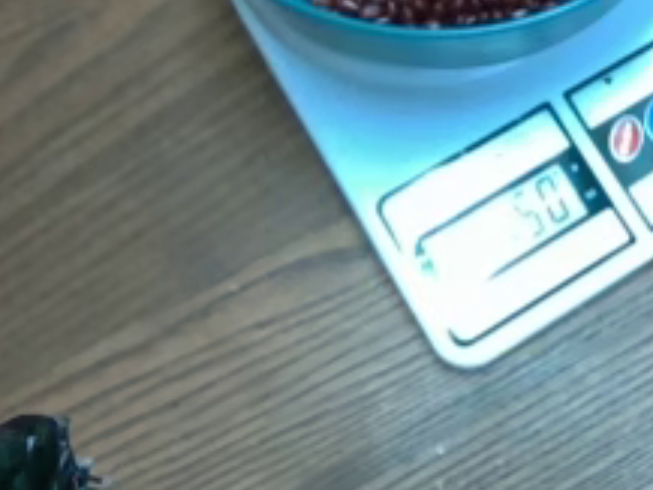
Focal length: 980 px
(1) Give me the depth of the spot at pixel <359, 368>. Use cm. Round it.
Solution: That's 33 centimeters.
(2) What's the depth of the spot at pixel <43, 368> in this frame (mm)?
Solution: The spot at pixel <43, 368> sits about 354 millimeters away.
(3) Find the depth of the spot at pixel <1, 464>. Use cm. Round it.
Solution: Looks like 10 centimeters.
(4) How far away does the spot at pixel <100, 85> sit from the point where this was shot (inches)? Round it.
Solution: The spot at pixel <100, 85> sits about 15 inches away.
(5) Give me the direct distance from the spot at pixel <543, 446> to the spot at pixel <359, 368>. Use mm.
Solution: My estimate is 65 millimeters.
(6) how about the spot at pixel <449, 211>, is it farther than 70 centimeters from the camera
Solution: No.
